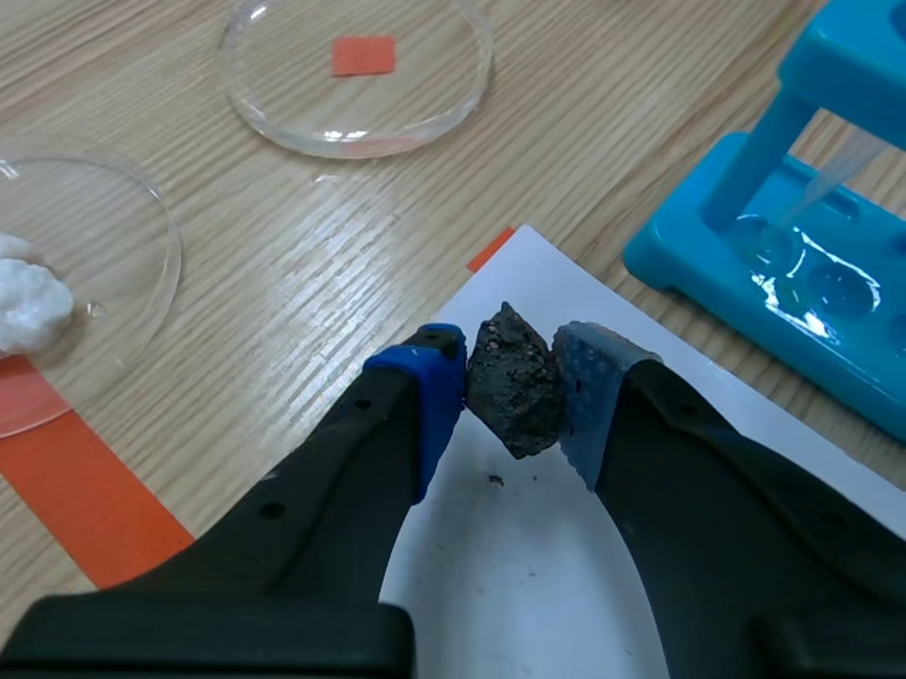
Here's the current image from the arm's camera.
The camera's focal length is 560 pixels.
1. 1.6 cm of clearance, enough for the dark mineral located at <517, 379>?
no
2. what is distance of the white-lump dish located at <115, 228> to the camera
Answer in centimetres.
16.0 cm
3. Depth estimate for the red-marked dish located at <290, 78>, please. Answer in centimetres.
18.8 cm
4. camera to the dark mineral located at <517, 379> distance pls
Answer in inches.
5.0 in
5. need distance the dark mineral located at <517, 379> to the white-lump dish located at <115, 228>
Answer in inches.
4.9 in
